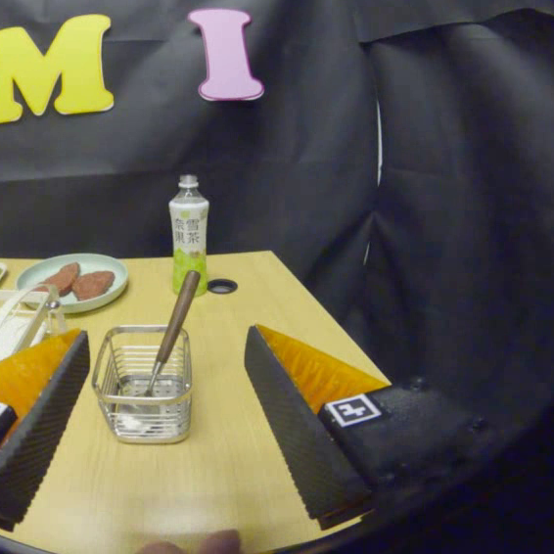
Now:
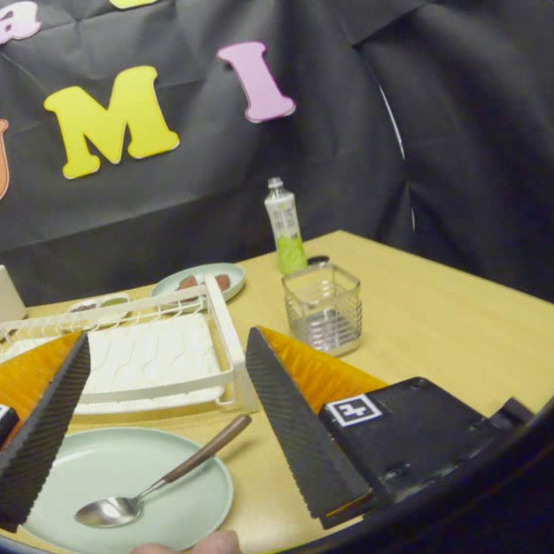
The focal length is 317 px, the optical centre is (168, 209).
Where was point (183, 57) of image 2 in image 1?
[149, 13]
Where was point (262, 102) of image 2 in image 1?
[224, 79]
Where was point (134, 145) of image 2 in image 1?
[62, 99]
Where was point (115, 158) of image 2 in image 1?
[38, 109]
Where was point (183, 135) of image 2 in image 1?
[119, 97]
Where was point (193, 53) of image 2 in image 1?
[162, 10]
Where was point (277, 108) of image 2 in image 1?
[240, 89]
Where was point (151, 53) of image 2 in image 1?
[114, 3]
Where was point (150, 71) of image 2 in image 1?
[103, 22]
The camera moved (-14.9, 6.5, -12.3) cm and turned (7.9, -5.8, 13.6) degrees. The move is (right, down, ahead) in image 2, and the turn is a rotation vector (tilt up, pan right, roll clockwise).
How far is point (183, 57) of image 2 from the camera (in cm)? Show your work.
In image 1: (149, 13)
Lens distortion: too large to triangulate
Estimated depth ≈ 88.2 cm
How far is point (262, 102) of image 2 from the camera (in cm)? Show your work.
In image 1: (224, 79)
Lens distortion: too large to triangulate
Estimated depth ≈ 87.0 cm
